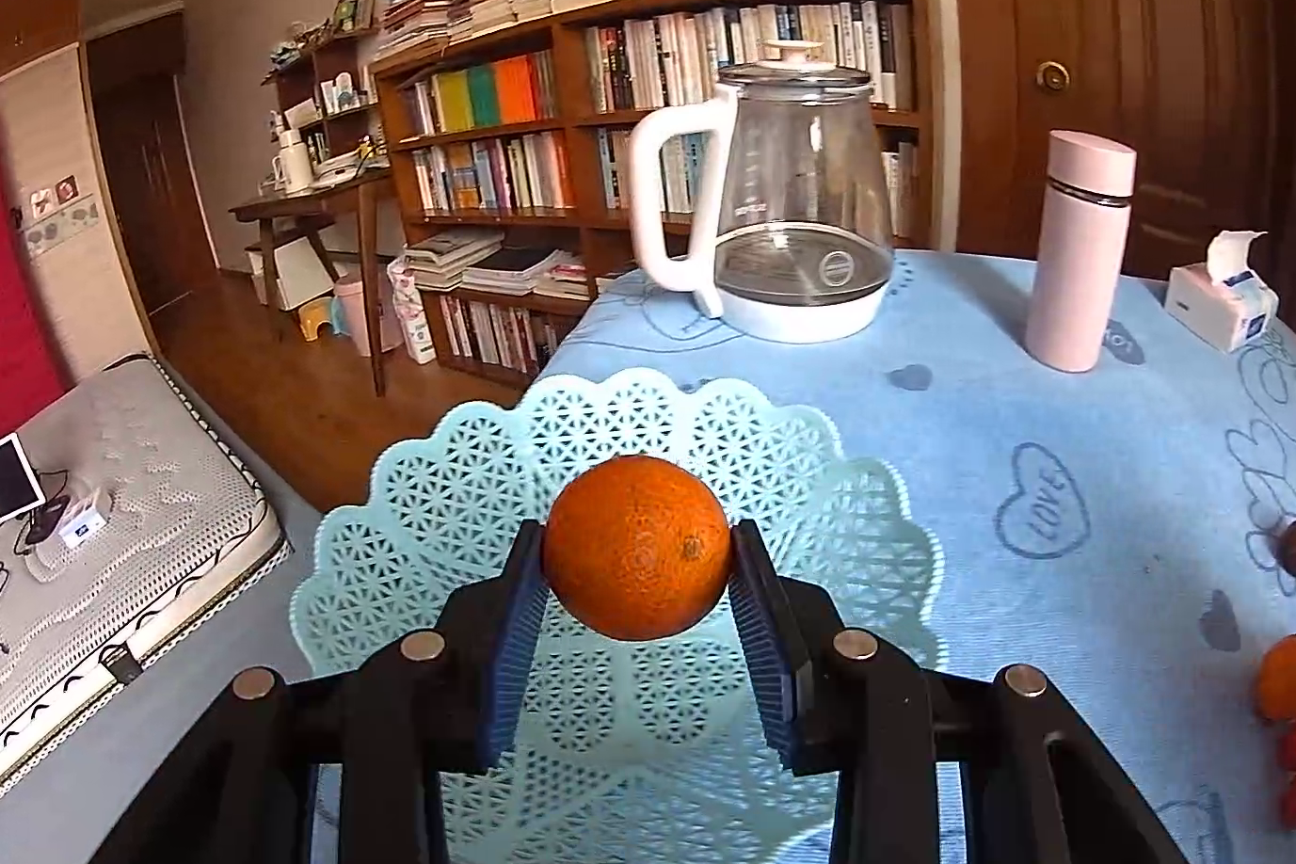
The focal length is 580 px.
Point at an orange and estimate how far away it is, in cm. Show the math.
Position in the image: (637, 533)
Opposite edges: (543, 548), (728, 548)
Size in pixels = 728 - 543 = 185 px
Actual size ≈ 3.5 cm
Distance = focal length * actual size / size in pixels = 580 * 3.5 / 185 = 11.0 cm
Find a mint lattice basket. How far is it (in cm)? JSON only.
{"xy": [642, 779], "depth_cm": 15.6}
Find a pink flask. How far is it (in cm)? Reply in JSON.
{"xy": [1087, 206], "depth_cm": 26.6}
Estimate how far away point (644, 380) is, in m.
0.260
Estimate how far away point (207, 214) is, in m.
4.071
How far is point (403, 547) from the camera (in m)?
0.209
